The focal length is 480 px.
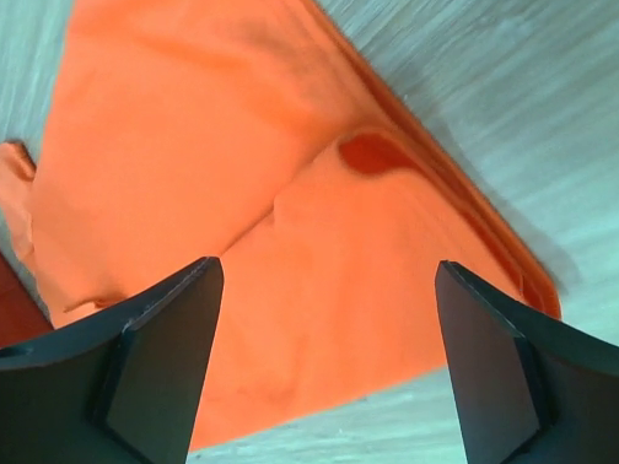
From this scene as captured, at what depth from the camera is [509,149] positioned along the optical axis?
19.0cm

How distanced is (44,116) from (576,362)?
46.8 centimetres

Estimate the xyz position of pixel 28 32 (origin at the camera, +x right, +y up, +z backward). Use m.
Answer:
(-0.225, 0.160, -0.388)

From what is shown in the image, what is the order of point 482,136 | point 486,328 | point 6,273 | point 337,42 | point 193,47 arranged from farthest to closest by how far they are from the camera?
point 6,273
point 193,47
point 337,42
point 482,136
point 486,328

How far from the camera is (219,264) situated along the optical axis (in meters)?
0.149

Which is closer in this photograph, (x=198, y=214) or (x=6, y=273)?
(x=198, y=214)

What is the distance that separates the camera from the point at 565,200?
18.5 cm

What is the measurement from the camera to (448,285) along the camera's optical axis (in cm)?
13.3

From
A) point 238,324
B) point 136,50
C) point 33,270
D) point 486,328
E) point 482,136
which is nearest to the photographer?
point 486,328

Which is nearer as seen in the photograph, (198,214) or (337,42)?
(337,42)

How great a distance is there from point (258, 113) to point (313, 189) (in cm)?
5.2

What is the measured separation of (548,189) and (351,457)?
0.262 meters

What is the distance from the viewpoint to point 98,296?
517mm

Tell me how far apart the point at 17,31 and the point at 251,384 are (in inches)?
13.71

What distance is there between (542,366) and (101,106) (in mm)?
366

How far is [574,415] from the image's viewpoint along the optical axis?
6.4 centimetres

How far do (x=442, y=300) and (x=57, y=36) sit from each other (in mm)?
362

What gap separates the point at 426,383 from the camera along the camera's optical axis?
0.917 feet

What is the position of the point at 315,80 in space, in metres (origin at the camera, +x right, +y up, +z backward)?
(0.003, 0.073, -0.229)

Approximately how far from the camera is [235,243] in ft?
1.097

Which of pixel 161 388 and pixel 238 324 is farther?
pixel 238 324

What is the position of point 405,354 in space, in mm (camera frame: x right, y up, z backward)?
(56, -71, -279)

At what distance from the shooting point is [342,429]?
35.4 centimetres
